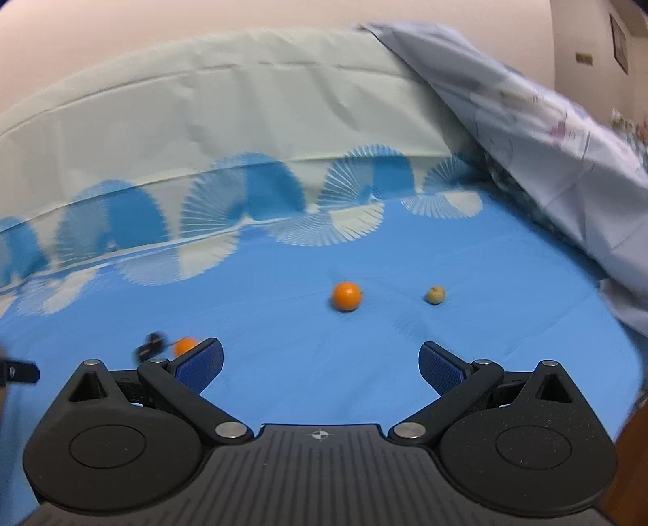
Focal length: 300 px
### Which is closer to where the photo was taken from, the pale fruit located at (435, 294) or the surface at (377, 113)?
pale fruit located at (435, 294)

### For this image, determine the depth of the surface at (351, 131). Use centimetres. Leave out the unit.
63.6

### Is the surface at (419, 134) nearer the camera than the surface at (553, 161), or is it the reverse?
surface at (553, 161)

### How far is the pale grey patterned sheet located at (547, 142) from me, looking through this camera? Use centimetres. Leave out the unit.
48.1

